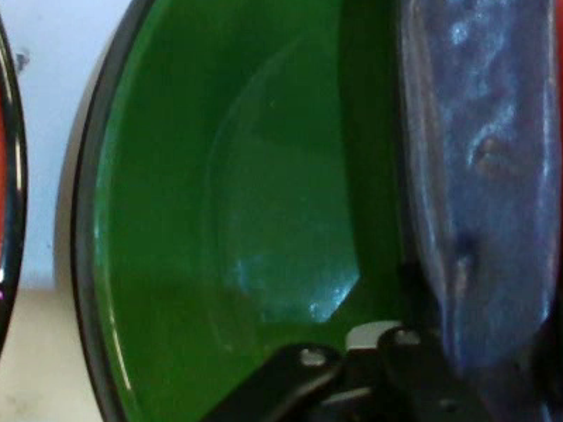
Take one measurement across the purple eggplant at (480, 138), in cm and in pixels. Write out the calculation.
Physical span ≈ 3.2 cm
Edge pixels: (402, 142), (559, 135)
Span in pixels = √((559 - 402)² + (142 - 135)²) = 157 px
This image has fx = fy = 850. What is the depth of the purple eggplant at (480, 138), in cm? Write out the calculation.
Depth = focal length · physical span / span in pixels = 850 · 3.2 / 157 = 17.3 cm
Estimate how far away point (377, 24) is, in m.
0.218
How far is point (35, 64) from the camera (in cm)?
21.1
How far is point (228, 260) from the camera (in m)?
0.204
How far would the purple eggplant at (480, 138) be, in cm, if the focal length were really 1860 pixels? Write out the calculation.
Depth = focal length · physical span / span in pixels = 1860 · 3.2 / 157 = 37.9 cm
